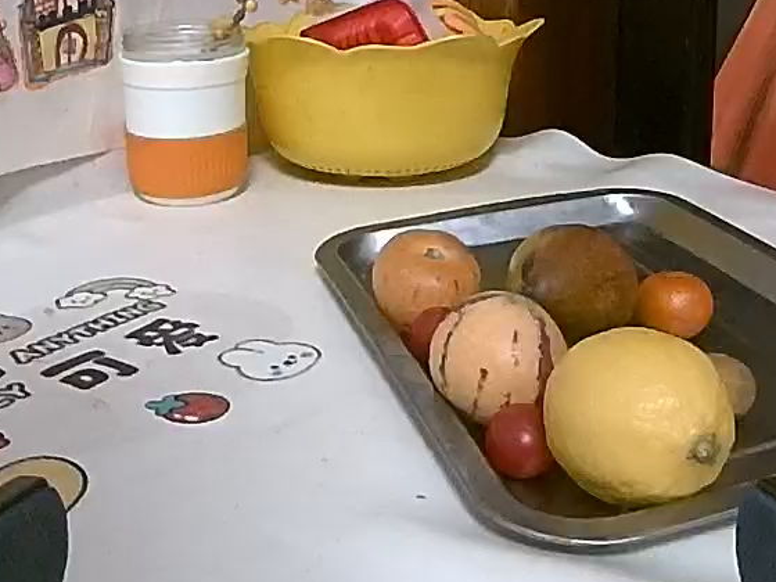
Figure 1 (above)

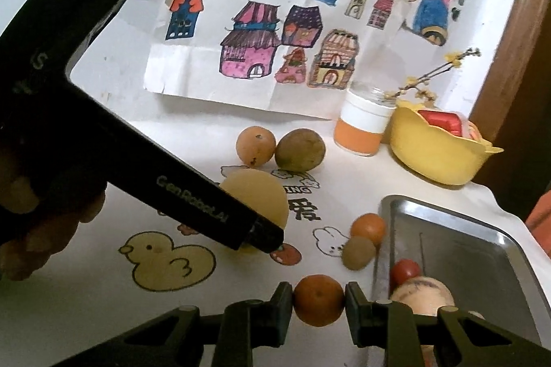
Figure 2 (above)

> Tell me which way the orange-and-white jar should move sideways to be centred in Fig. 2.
left
